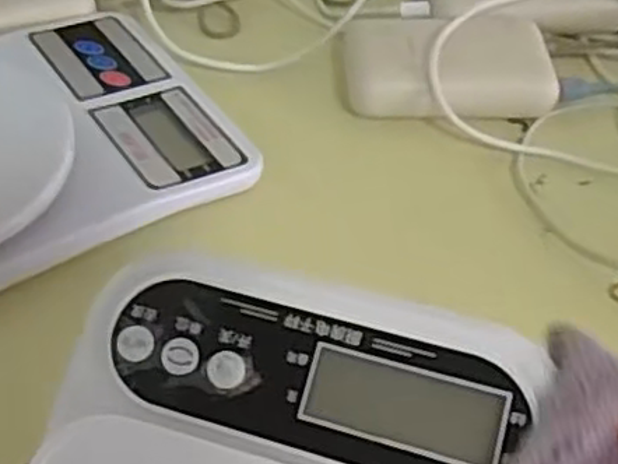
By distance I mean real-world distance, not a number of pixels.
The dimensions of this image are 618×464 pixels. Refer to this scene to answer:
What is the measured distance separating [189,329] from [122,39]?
27.5 cm

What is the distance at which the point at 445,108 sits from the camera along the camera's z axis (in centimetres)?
45.7

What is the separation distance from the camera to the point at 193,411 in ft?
0.827

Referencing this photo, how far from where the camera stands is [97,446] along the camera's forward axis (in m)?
0.238

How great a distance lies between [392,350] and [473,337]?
2.3 cm

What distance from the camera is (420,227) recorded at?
0.429 metres

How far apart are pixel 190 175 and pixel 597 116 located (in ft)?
0.705

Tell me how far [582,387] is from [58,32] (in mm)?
353

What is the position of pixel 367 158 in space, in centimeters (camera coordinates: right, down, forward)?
(2.8, -3.7, 45.2)

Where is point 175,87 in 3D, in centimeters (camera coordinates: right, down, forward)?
(-7.1, -7.7, 46.4)

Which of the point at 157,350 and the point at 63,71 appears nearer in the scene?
the point at 157,350

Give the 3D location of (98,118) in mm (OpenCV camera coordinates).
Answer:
(-105, -57, 430)

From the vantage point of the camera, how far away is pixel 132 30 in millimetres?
496

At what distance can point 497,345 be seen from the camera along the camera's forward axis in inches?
10.29

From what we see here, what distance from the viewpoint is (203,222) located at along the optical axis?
1.368ft

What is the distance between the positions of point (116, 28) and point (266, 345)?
0.297 m

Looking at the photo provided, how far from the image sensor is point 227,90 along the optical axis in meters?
0.473

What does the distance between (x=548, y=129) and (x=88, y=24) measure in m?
0.256

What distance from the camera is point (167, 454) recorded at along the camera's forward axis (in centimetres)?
23.8
